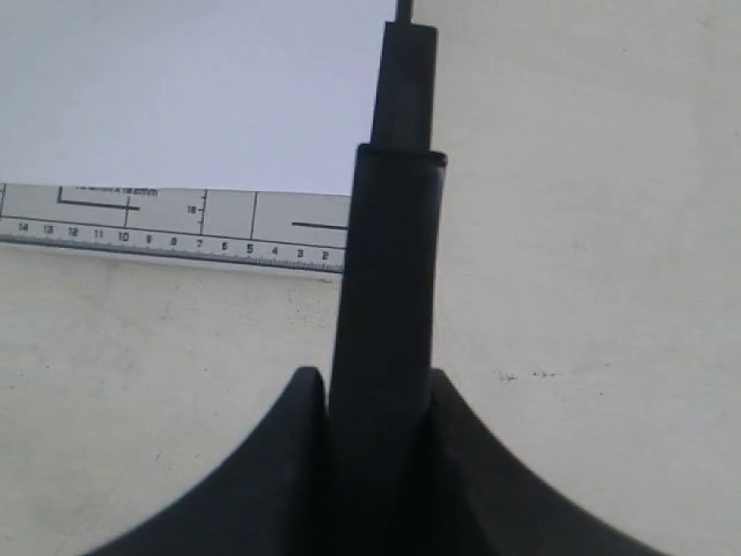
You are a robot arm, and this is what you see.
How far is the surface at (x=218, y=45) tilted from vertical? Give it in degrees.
89°
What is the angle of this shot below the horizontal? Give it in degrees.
87°
